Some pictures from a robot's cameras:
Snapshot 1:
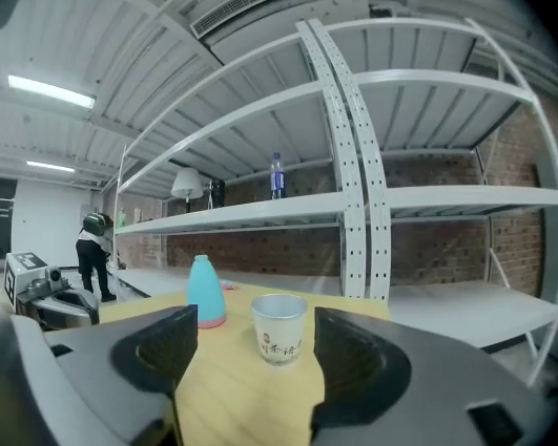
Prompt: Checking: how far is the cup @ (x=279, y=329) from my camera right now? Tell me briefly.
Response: Roughly 0.172 meters.

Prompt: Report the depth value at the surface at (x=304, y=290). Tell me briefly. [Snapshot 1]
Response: Estimated at 0.732 meters.

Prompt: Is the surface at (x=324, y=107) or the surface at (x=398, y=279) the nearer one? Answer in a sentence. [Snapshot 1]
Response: The closer one is the surface at (x=324, y=107).

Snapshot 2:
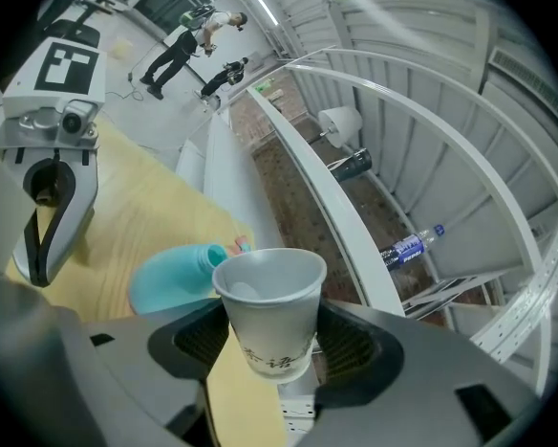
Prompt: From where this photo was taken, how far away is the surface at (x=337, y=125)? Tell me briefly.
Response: Roughly 0.570 meters from the viewpoint.

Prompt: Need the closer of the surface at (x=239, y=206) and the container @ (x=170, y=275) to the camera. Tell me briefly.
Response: the container @ (x=170, y=275)

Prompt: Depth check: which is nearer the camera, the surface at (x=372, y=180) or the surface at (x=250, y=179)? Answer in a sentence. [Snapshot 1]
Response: The surface at (x=372, y=180) is closer.

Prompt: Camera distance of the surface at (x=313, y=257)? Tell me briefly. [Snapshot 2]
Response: Estimated at 0.091 meters.

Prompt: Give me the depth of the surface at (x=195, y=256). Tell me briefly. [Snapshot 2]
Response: About 0.100 meters.

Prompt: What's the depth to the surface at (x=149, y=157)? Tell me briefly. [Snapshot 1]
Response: 1.279 meters.

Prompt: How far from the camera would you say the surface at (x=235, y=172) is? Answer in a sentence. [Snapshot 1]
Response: I'd estimate 1.144 meters.

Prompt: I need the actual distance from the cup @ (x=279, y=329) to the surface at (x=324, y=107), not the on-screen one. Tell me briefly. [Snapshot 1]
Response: Around 0.708 meters.

